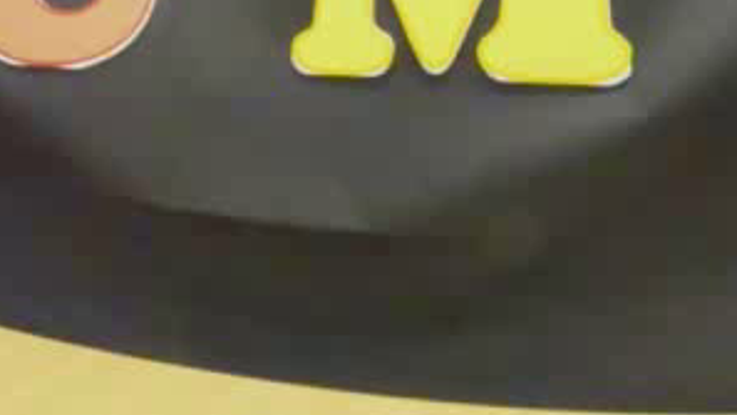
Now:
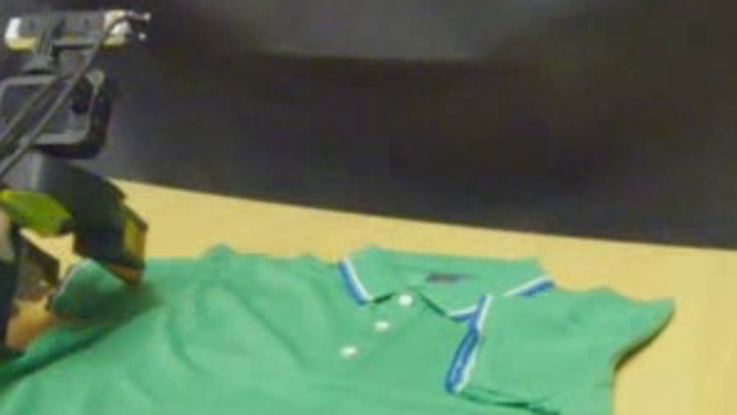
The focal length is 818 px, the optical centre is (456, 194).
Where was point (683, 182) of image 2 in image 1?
[565, 355]
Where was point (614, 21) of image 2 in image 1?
[506, 198]
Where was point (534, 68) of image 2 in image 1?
[421, 240]
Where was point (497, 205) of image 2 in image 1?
[374, 372]
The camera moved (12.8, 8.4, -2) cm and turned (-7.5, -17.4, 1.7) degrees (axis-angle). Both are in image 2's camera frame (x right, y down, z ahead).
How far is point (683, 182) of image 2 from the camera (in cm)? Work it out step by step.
In image 1: (565, 355)
Lens distortion: too large to triangulate
Depth by eye ≈ 74.8 cm
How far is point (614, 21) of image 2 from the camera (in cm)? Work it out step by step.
In image 1: (506, 198)
Lens distortion: too large to triangulate
Depth by eye ≈ 73.7 cm
